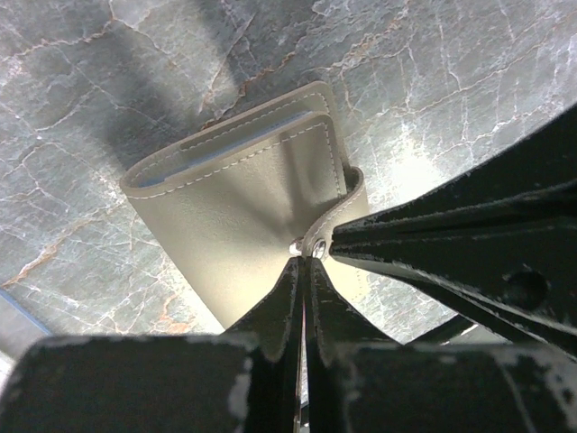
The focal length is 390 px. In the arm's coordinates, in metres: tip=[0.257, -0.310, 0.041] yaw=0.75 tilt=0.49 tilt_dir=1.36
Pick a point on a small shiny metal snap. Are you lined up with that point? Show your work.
Small shiny metal snap: at (321, 245)
Spot straight below the gripper: (293, 248)
Offset right in the picture ≈ 0.011 m
Offset up in the picture ≈ 0.001 m
Picture right, in the arm's axes = (cos(yaw), sin(yaw)) = (cos(0.75), sin(0.75)) = (0.732, 0.682)
Picture up, in the arm's axes = (-sin(yaw), cos(yaw)) = (-0.682, 0.732)
Move = offset right × picture right + offset up × picture up = 0.011 × (0.732, 0.682) + 0.001 × (-0.682, 0.732) = (0.007, 0.008) m
New position = tip + move = (0.257, -0.310) + (0.007, 0.008) = (0.264, -0.302) m
Distance to move = √(0.007² + 0.008²) = 0.011 m
Lined up (within 0.02 m)? 0.011 < 0.02, so yes
